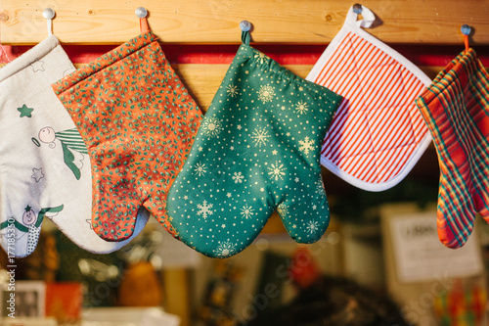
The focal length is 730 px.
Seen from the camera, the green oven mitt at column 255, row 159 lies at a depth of 92 cm.
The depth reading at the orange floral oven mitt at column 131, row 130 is 92 cm.
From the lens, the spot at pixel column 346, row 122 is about 99 cm away.
